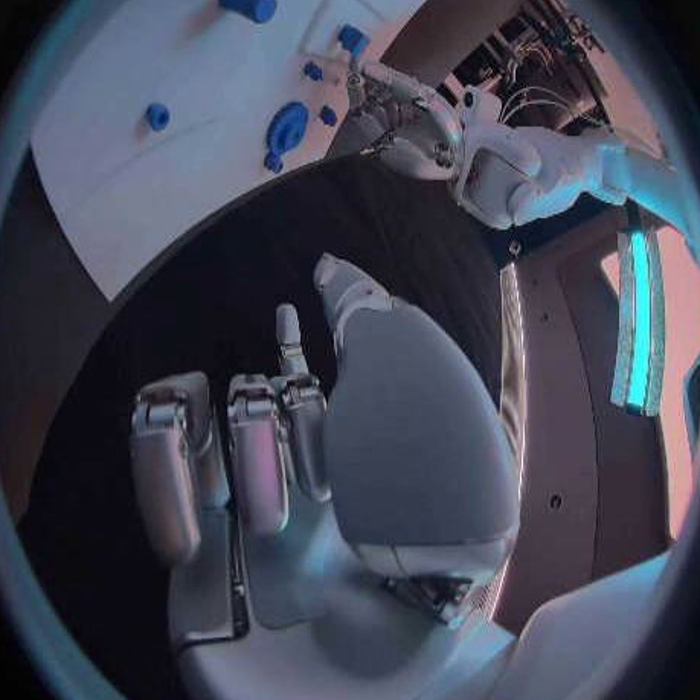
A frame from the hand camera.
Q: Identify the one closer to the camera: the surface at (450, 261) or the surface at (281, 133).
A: Pretty sure it's the surface at (281, 133).
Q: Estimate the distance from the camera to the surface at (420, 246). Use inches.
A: It's 44.5 inches away.
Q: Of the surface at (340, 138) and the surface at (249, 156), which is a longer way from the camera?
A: I'd go with the surface at (340, 138).
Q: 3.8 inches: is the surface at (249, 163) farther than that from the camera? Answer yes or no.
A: Yes.
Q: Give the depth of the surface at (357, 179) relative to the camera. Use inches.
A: The surface at (357, 179) sits about 36.4 inches away.
